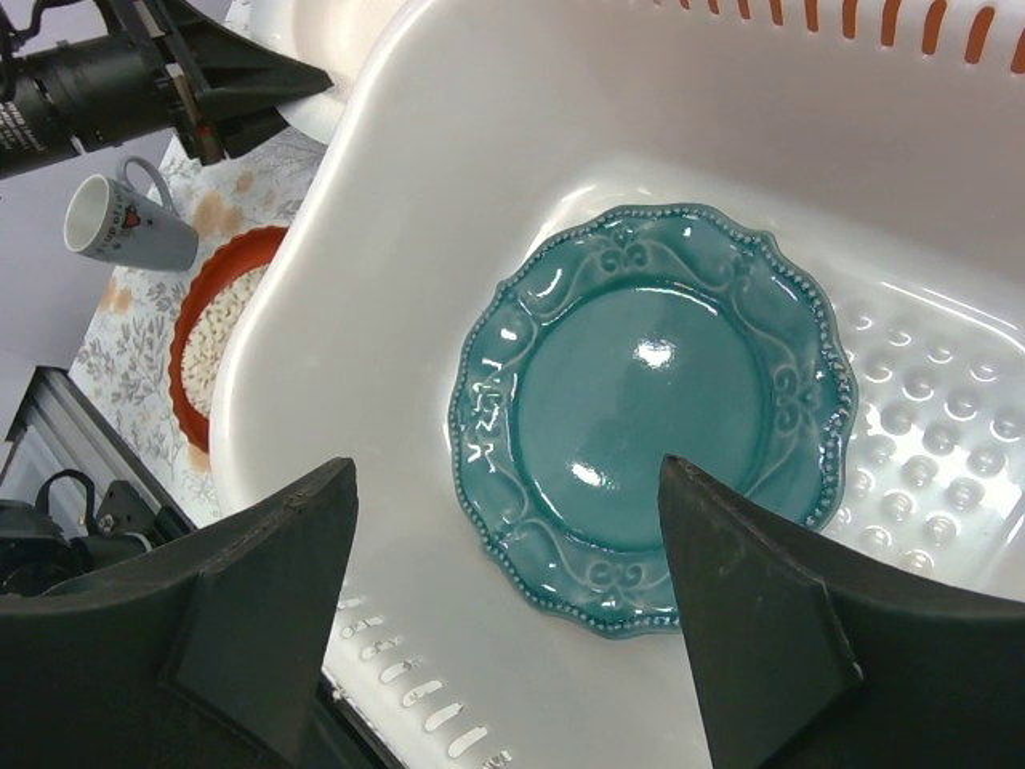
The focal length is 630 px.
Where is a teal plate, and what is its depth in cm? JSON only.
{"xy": [649, 409], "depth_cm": 30.6}
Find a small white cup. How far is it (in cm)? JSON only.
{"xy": [120, 225], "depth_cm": 51.0}
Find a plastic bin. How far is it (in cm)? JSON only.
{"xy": [482, 144], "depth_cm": 32.4}
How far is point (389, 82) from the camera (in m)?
0.285
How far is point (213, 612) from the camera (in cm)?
7.9
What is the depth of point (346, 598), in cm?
25.0
